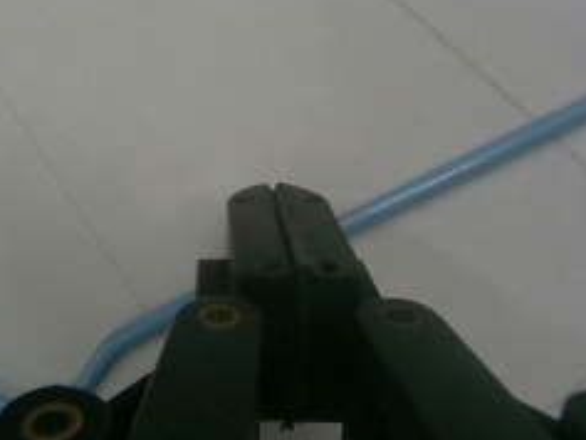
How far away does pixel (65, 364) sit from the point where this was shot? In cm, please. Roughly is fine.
About 11 cm
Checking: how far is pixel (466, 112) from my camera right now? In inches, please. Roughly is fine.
About 5 in
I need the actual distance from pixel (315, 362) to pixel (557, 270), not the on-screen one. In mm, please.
About 65 mm
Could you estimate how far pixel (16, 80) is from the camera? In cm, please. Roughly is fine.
About 13 cm
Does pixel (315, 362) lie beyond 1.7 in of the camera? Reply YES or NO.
YES
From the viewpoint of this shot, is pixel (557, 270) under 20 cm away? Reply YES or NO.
YES
